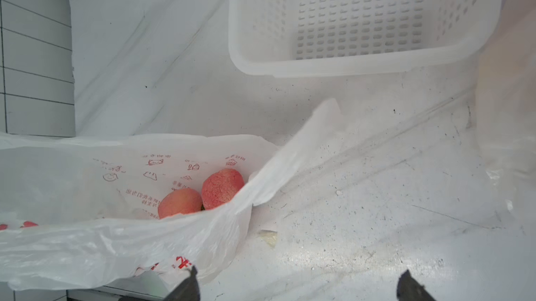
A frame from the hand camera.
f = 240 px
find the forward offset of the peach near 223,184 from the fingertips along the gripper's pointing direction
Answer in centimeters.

20.6

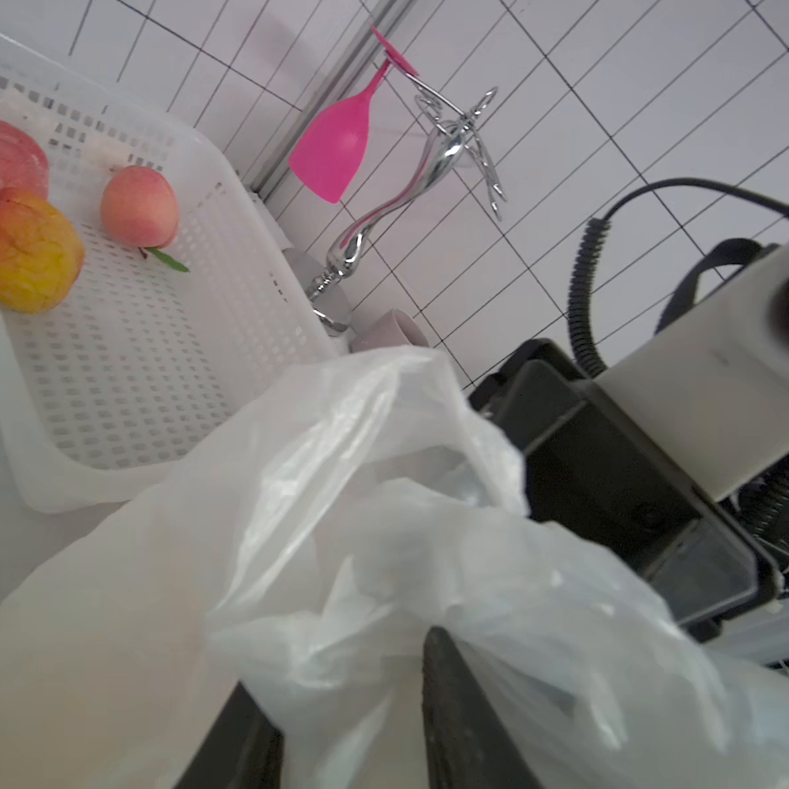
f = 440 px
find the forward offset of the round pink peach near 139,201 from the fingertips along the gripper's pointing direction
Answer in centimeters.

37.1

